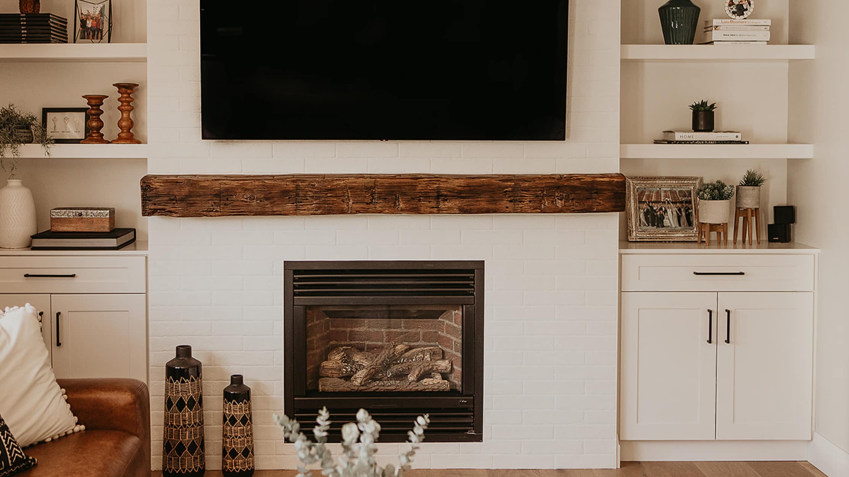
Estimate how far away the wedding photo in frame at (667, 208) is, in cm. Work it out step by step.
Opposite edges: (626, 208), (697, 208)
Real size ≈ 32.3 cm
Size in the image = 697 − 626 = 71 px
Focal length ≈ 800 px
Distance = focal length × real size / size in the image = 800 × 32.3 / 71 = 363.9 cm
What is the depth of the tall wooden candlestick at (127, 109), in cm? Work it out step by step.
Opposite edges: (126, 82), (126, 144)
Real size ≈ 27.4 cm
Size in the image = 144 − 82 = 62 px
Distance = focal length × real size / size in the image = 800 × 27.4 / 62 = 353.5 cm
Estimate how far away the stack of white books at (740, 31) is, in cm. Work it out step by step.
Opposite edges: (703, 31), (770, 31)
Real size ≈ 28.6 cm
Size in the image = 770 − 703 = 67 px
Distance = focal length × real size / size in the image = 800 × 28.6 / 67 = 341.5 cm
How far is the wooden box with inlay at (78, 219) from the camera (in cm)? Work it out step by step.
Opposite edges: (50, 219), (114, 219)
Real size ≈ 28.6 cm
Size in the image = 114 − 50 = 64 px
Distance = focal length × real size / size in the image = 800 × 28.6 / 64 = 357.5 cm
